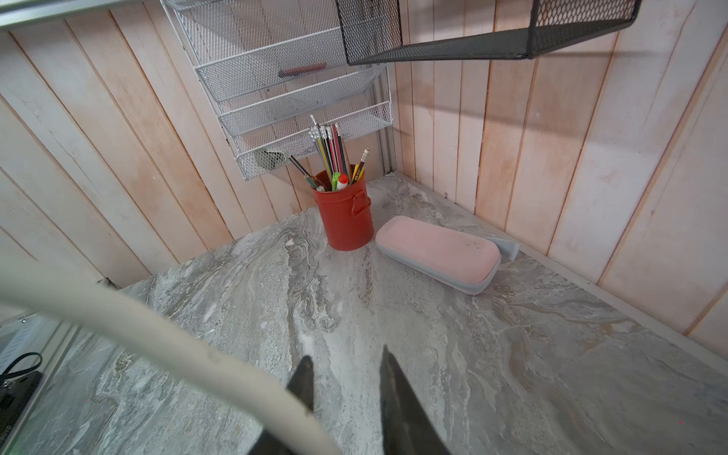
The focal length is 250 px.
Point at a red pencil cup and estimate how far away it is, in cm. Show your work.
Position in the image: (345, 206)
Opposite edges: (320, 215), (370, 200)
Span in pixels = sqrt((370 - 320)^2 + (215 - 200)^2) = 52 px
Actual span: about 8.8 cm
Depth = focal length * actual span / span in pixels = 250 * 8.8 / 52 = 42.3 cm
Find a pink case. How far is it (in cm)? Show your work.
Position in the image: (458, 258)
Opposite edges: (385, 223), (494, 274)
Span in pixels = sqrt((494 - 385)^2 + (274 - 223)^2) = 120 px
Actual span: about 17.0 cm
Depth = focal length * actual span / span in pixels = 250 * 17.0 / 120 = 35.4 cm
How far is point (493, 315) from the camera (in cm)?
30.4
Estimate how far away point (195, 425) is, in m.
0.28
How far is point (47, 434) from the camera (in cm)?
31.6
